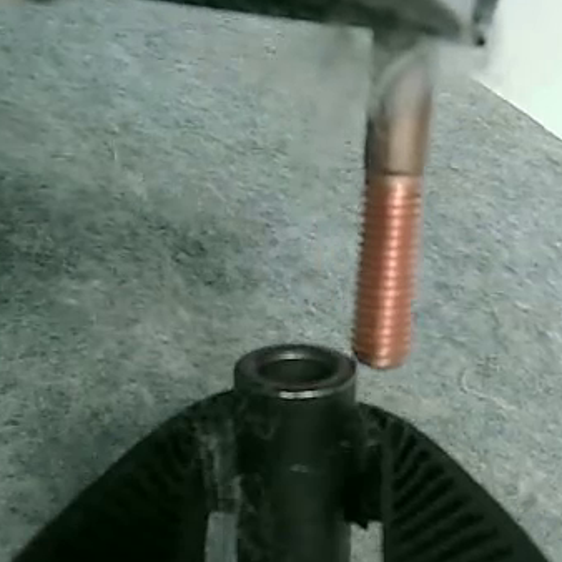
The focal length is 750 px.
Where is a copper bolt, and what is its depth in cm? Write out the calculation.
Position in the image: (401, 115)
Opposite edges: (376, 366), (406, 41)
Span in the image = sqrt((406 - 376)**2 + (366 - 41)**2) = 326 px
Actual span ~ 4.7 cm
Depth = focal length * actual span / span in the image = 750 * 4.7 / 326 = 10.8 cm
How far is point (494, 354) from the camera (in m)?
0.28
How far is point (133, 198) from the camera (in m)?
0.28
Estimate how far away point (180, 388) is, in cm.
22.2
